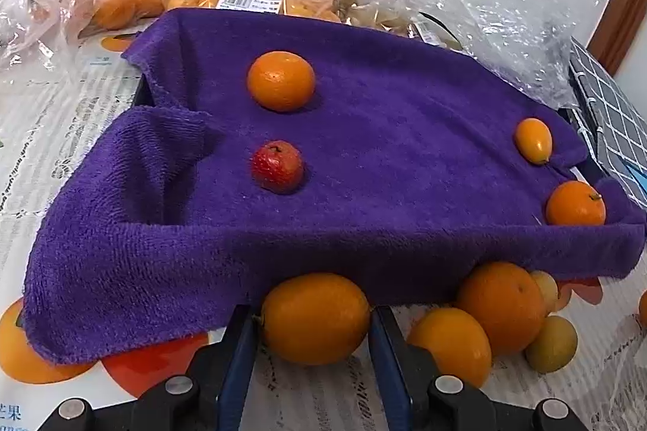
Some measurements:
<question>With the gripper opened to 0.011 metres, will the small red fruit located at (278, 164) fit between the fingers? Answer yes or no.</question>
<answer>no</answer>
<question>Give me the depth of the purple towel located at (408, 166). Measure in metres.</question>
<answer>about 0.206 metres</answer>
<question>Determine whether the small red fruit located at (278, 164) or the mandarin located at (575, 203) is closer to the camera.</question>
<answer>the small red fruit</answer>
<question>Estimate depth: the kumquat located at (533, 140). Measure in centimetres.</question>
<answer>about 24.3 centimetres</answer>
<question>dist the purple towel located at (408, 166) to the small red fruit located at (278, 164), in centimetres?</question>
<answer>about 8.7 centimetres</answer>
